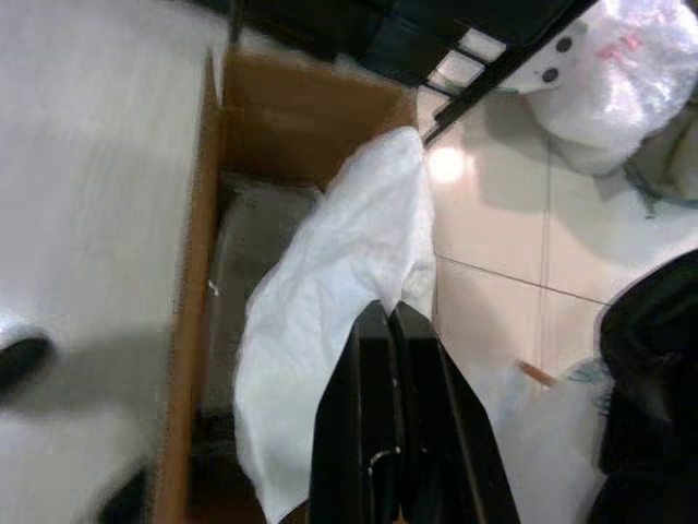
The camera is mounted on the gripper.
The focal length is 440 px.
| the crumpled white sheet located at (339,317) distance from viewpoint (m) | 0.12 |
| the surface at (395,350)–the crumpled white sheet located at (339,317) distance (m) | 0.04 |
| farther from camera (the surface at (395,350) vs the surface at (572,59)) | surface at (572,59) |
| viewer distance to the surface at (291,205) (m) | 0.65 |
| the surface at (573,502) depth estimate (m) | 0.44 |
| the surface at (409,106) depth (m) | 0.42 |
